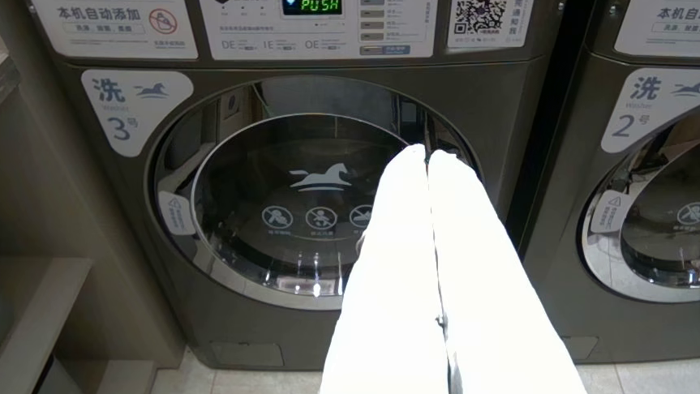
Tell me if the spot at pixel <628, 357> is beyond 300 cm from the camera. No.
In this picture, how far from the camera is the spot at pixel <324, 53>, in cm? 68.4 cm or so.
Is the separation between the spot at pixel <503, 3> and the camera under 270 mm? No.
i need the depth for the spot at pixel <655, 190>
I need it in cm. Looks like 87.9 cm.
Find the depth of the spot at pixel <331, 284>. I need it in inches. It's 41.4 in away.
